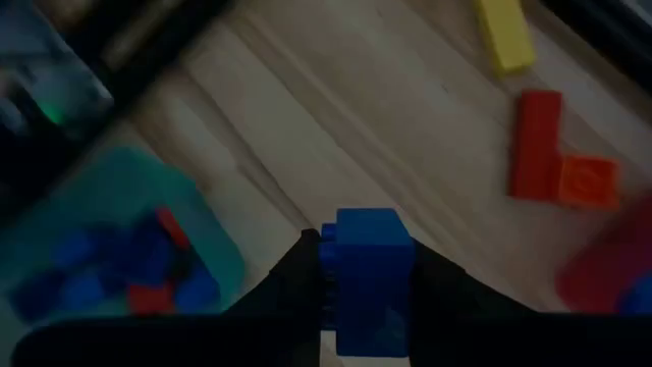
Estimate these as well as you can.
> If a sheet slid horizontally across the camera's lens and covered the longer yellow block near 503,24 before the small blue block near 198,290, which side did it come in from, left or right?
Right.
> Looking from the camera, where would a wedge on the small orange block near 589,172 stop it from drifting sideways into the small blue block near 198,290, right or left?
Left.
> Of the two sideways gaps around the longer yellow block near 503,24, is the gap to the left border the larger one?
Yes.
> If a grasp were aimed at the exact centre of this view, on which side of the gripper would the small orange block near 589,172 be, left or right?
Right.
